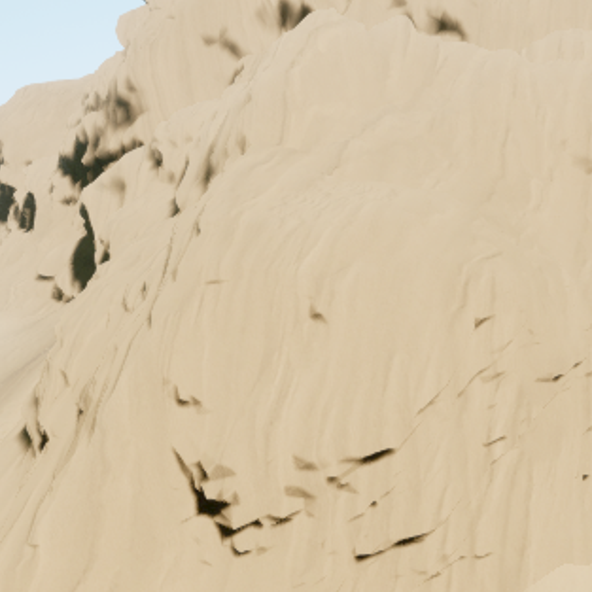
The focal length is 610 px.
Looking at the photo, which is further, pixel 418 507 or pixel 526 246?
pixel 526 246

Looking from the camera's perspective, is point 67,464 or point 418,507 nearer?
point 418,507

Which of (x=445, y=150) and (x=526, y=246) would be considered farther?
(x=445, y=150)

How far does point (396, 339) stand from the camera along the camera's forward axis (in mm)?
14294

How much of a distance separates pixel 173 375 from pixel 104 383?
93.5 inches

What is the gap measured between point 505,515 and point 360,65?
1784 cm

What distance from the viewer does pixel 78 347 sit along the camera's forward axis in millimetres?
19850

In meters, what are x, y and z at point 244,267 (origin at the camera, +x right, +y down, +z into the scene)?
(-1.29, -0.63, 15.83)

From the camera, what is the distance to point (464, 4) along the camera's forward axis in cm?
3576

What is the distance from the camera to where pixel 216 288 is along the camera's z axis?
52.5 feet

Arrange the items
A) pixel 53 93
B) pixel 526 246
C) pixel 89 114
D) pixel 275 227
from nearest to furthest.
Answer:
pixel 275 227 → pixel 526 246 → pixel 89 114 → pixel 53 93

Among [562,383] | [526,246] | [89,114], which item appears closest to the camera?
[562,383]

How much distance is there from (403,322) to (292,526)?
5.83m

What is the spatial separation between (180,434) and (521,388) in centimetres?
956

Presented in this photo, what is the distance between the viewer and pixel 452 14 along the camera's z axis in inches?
1424

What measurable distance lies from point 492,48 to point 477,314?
953 inches

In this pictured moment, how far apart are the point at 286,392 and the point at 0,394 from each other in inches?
768

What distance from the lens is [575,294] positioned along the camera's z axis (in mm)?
19672

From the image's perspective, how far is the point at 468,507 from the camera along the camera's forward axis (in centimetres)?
1586

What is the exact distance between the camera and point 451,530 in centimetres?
1523

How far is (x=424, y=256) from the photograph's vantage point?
1546cm

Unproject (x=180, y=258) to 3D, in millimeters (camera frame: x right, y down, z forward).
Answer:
(-3204, -944, 17352)

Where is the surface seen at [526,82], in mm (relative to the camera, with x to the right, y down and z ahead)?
(9256, -8329, 25393)
